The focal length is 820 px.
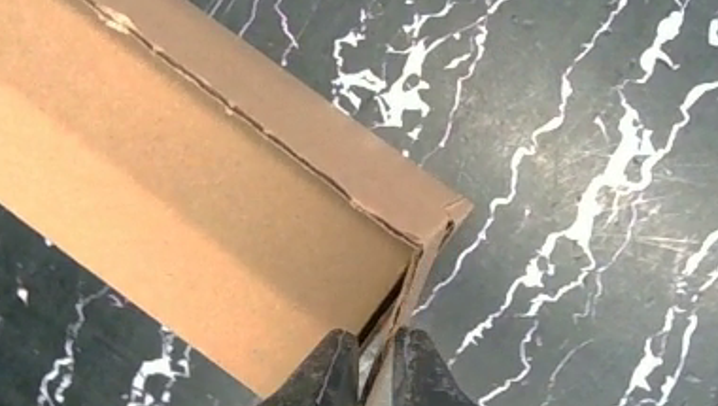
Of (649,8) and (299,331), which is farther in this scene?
(649,8)

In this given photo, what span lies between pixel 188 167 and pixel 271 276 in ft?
0.105

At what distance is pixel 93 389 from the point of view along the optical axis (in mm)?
392

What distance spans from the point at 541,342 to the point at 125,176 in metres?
0.225

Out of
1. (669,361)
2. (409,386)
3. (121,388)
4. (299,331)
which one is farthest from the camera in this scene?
(121,388)

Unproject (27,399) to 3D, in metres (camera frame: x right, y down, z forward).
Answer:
(-0.158, 0.094, 0.397)

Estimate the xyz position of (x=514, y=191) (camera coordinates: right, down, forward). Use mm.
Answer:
(70, -5, 364)

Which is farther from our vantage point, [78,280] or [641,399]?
[78,280]

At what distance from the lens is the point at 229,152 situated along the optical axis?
19.3 cm

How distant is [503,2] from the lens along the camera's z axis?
36.5cm

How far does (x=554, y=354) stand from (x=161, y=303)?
0.216 meters

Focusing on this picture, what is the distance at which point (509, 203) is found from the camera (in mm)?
365

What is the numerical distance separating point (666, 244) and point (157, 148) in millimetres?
244

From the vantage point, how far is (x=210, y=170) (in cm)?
19.4

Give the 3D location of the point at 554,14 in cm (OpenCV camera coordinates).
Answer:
(8.7, -8.3, 36.2)

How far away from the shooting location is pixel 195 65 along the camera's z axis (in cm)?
20.0

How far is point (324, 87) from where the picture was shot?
0.376 meters

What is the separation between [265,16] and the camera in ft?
1.248

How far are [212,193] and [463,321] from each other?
0.199 meters

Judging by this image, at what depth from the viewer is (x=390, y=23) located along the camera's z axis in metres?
0.372

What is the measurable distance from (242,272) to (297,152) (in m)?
0.031

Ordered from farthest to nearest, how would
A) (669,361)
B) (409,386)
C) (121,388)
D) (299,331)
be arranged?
(121,388) → (669,361) → (299,331) → (409,386)

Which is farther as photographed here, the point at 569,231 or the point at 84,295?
the point at 84,295
